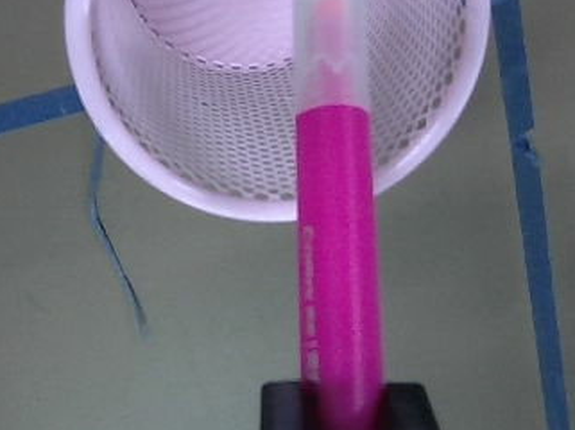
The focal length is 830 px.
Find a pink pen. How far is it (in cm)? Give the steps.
Position in the image: (332, 79)
Edge pixels: (299, 255), (375, 251)
Span in pixels = √((375 - 299)² + (255 - 251)²) = 76 px
Physical span ≈ 1.5 cm
Distance from the camera = focal length × physical span / span in pixels = 830 × 1.5 / 76 = 16.4 cm
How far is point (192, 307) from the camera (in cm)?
31.6
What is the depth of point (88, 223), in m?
0.297
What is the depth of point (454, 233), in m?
0.319
